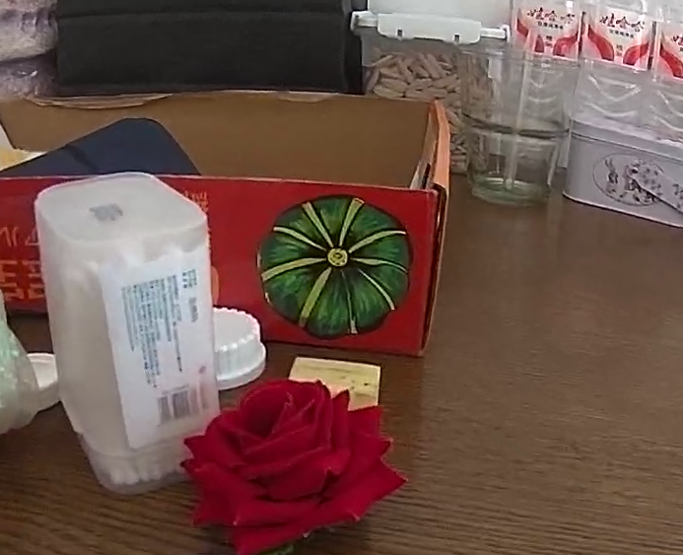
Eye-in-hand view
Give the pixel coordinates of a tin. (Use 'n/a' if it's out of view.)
(634, 174)
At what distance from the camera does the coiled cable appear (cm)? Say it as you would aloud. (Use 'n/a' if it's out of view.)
n/a
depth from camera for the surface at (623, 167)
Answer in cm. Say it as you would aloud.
Fifty-three centimetres
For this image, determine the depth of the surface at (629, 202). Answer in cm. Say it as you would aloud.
Fifty-three centimetres
